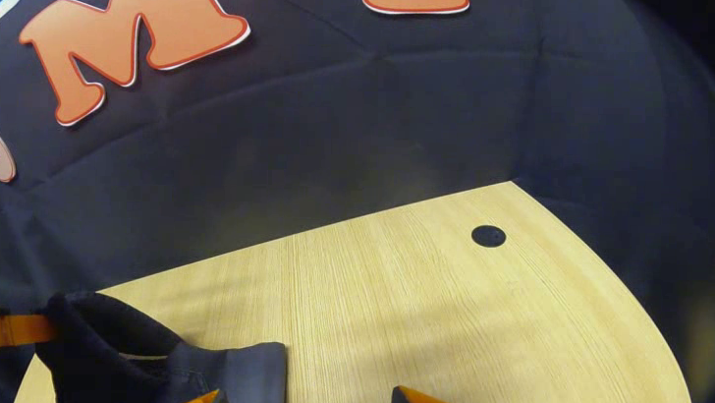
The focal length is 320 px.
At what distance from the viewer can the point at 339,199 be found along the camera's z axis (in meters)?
0.527

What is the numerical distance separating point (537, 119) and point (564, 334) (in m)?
0.415

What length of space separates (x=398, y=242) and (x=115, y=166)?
0.489m

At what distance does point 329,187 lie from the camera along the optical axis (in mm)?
509

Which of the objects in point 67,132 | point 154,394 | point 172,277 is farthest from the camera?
point 172,277

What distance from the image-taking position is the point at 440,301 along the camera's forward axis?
360 millimetres

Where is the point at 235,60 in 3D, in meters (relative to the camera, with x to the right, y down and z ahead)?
(-0.147, -0.223, 0.360)

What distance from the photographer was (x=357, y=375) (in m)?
0.278

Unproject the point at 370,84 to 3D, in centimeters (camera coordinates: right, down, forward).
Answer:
(2.5, -19.0, 41.9)

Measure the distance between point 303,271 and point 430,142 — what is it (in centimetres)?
30.8

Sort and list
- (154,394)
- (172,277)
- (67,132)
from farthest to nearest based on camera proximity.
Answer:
1. (172,277)
2. (67,132)
3. (154,394)

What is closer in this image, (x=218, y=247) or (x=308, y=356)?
(x=308, y=356)

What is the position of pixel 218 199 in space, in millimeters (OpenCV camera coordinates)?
(-226, -11, 483)

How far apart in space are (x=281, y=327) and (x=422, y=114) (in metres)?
0.400

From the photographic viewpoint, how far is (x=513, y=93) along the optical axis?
464 mm

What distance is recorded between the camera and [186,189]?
0.461m

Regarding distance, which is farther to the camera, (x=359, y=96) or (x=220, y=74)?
(x=359, y=96)

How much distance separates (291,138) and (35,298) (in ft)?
3.208

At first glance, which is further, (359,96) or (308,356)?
(359,96)

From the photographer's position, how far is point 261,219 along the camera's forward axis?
0.521m

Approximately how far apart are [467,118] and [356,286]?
34.9 cm

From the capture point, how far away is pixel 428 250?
45.7 centimetres

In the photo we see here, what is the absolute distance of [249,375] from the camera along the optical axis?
0.887 ft
